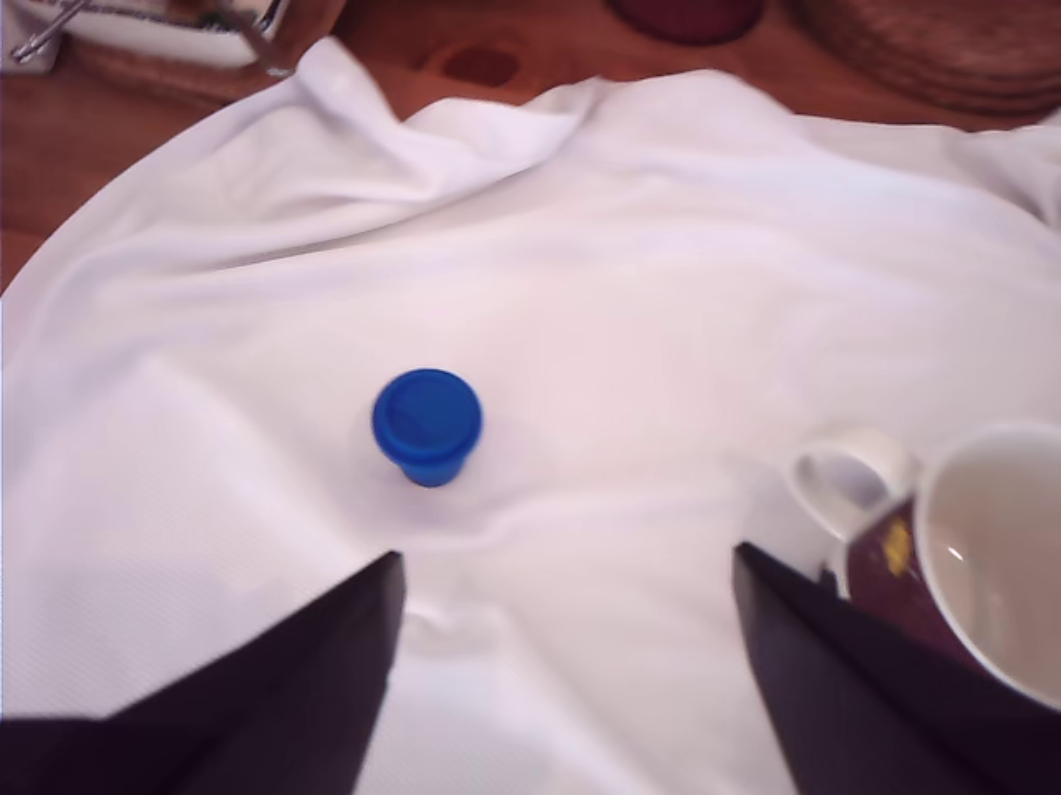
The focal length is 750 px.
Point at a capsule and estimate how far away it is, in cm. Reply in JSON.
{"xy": [428, 423], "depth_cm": 26.8}
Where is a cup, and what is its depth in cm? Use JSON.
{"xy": [970, 572], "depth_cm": 28.0}
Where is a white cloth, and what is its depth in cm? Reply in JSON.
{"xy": [630, 332], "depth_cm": 33.3}
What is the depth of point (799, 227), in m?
0.371
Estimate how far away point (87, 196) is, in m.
0.357
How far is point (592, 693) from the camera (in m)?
0.260
